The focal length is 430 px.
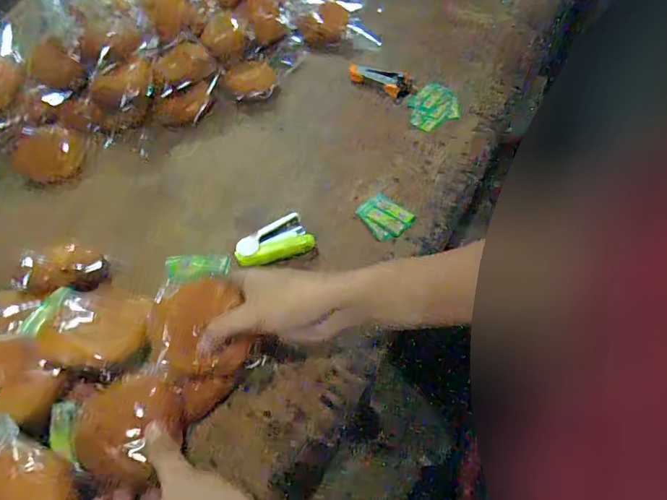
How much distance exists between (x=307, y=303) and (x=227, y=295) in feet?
0.229

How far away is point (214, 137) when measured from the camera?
66.7 centimetres

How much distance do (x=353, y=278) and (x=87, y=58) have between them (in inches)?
21.97

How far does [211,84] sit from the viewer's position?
653 mm

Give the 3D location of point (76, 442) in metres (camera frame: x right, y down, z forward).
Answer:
(-0.198, 0.150, 0.356)

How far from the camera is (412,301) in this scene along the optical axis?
381mm

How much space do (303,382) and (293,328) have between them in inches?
2.66

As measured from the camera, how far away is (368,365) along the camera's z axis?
1.378 feet

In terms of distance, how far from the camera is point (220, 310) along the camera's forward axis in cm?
38.1

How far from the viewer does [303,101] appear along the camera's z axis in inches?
27.08

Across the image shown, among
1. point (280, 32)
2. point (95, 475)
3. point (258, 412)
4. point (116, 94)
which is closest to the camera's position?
point (95, 475)

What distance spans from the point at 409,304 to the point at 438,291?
0.029 m

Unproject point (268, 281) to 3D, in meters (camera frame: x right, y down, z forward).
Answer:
(-0.056, 0.028, 0.386)

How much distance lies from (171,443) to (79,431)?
7.1cm

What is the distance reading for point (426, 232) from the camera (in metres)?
0.500

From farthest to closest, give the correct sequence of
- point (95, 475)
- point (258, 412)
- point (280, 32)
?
point (280, 32), point (258, 412), point (95, 475)

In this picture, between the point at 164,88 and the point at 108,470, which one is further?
the point at 164,88

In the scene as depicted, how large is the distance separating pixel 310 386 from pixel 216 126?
0.429 m

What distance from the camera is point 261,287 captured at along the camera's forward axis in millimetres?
385

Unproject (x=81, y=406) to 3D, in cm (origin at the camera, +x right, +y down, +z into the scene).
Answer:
(-20.4, 12.7, 37.2)

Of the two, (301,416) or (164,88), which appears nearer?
(301,416)

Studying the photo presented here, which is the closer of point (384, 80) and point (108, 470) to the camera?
point (108, 470)

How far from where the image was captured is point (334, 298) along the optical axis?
377 mm
